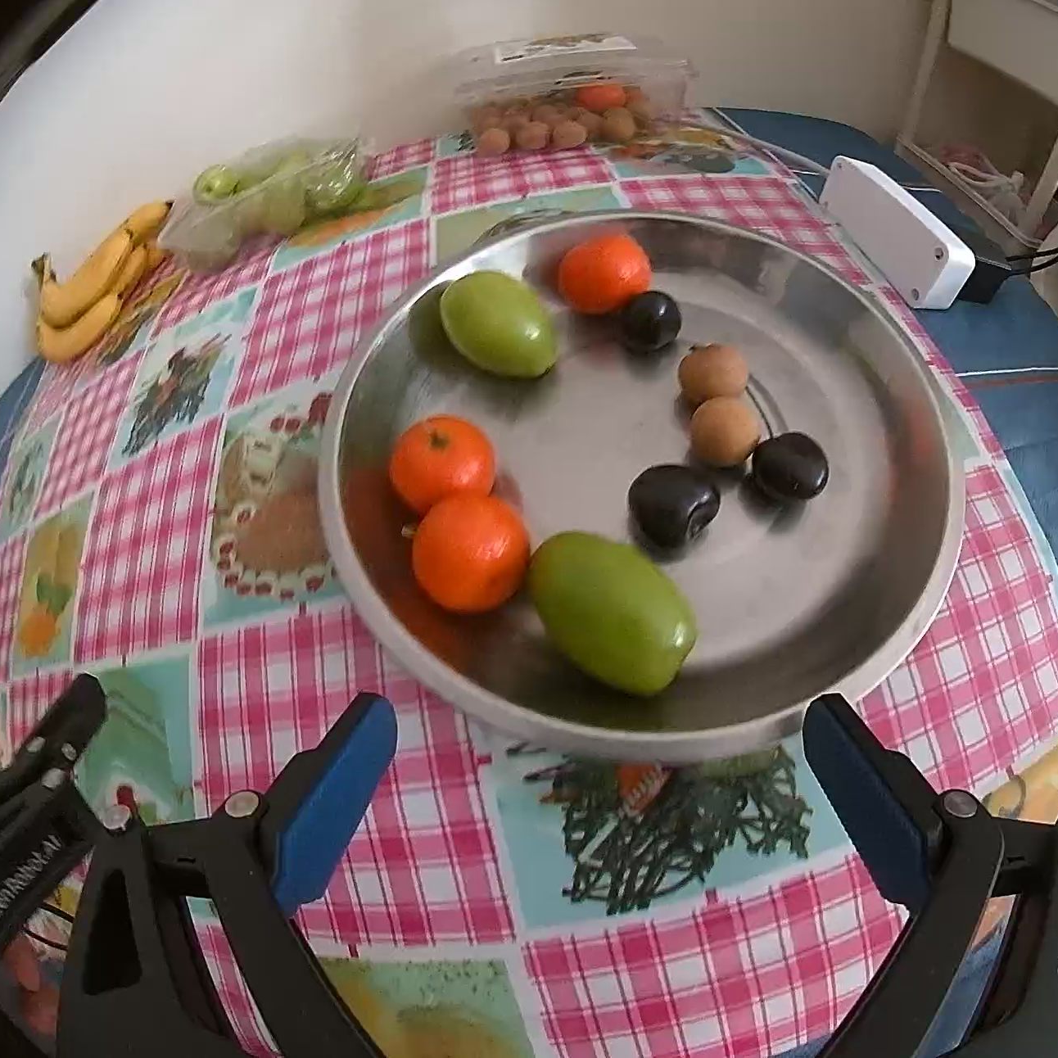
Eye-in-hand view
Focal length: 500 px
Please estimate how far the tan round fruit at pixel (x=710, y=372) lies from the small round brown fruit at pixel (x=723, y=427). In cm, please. About 2.6 centimetres.
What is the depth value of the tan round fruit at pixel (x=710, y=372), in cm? The camera is 17.6 centimetres from the tan round fruit at pixel (x=710, y=372).
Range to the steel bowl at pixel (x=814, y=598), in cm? Close to 16.3 centimetres.
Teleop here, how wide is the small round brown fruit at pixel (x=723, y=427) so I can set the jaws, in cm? The small round brown fruit at pixel (x=723, y=427): about 2.5 centimetres.
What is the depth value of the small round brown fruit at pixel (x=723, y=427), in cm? I'd say 16.8 centimetres.
